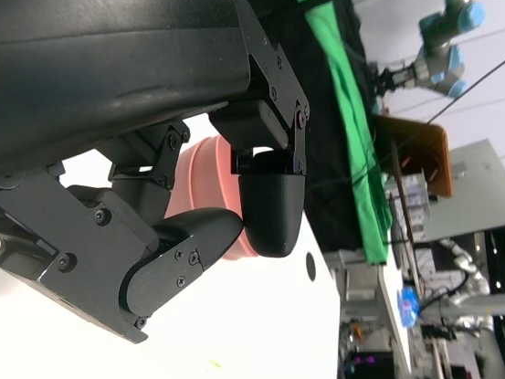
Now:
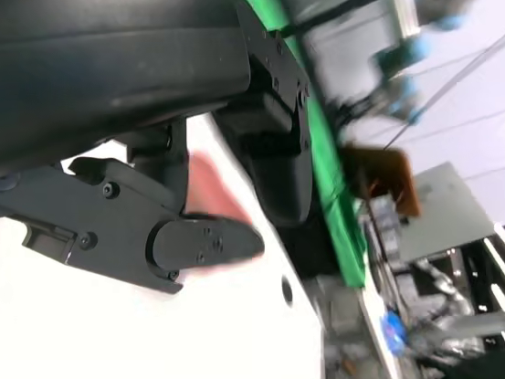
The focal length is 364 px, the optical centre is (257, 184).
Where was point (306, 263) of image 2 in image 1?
[329, 235]
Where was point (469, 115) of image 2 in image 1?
out of view
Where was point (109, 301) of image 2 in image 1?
hidden
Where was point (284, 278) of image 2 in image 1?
[309, 255]
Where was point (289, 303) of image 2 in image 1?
[312, 279]
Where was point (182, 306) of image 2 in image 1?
[210, 286]
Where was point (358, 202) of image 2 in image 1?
[386, 175]
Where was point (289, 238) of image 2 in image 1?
[314, 210]
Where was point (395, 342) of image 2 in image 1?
[411, 318]
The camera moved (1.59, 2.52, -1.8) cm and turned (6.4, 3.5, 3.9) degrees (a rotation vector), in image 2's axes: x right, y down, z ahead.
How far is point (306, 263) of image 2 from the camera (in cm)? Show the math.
Same point in image 1: (329, 235)
Lens distortion: small
With the camera's turn undone = (329, 235) rotated by (-6.4, -3.5, -3.9) degrees = (312, 272)
Disparity in y = 272 - 263 = 9 px, too small to triangulate
Depth by eye ≈ 110.5 cm
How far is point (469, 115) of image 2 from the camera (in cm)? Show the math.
Same point in image 1: out of view, so can't triangulate
Depth by eye ≈ 186.1 cm
